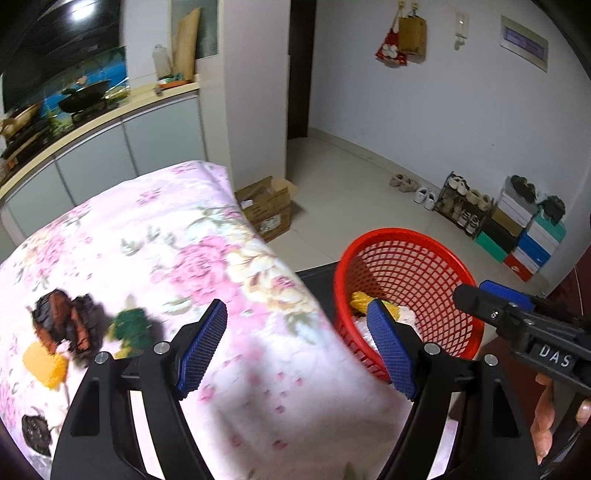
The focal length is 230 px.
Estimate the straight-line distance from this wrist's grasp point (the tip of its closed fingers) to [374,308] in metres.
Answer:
0.05

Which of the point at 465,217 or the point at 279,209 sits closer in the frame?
the point at 279,209

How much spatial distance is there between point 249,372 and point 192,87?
1.12 meters

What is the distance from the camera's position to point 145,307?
179 millimetres

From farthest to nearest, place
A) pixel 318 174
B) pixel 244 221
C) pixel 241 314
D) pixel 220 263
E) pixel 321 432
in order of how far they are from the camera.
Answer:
pixel 318 174 → pixel 244 221 → pixel 220 263 → pixel 241 314 → pixel 321 432

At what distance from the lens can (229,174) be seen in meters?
0.98

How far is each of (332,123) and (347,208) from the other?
1162 millimetres

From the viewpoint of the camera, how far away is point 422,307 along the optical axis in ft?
1.07

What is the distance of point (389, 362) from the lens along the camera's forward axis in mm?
82

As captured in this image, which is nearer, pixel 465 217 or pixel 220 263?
pixel 220 263

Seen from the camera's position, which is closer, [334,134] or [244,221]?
[244,221]

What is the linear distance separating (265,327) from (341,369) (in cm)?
6.9

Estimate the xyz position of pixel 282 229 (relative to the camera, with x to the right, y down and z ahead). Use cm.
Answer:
(-6.2, -8.6, 119.3)

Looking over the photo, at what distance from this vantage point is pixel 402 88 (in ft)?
4.30

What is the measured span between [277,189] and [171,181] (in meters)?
0.82

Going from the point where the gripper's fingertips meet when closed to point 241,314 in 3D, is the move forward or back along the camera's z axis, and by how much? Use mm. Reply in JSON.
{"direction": "forward", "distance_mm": 53}

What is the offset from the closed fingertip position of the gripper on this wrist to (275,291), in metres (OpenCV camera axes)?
(-0.017, 0.007, 0.072)

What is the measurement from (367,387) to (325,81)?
2.33 metres

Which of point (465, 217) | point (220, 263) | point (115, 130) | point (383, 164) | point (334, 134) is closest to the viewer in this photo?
point (220, 263)

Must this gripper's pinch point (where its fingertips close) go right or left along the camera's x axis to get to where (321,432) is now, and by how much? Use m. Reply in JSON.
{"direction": "right", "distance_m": 0.019}

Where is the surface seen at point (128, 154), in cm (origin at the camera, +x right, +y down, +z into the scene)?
(-75.0, -41.2, 76.3)

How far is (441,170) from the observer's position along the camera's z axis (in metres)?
1.46

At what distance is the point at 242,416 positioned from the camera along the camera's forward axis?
0.13 metres

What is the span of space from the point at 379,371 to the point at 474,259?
4.768ft

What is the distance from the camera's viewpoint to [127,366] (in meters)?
0.06

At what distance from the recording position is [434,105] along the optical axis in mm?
1213

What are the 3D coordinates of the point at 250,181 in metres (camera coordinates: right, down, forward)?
(-0.217, -0.311, 1.072)
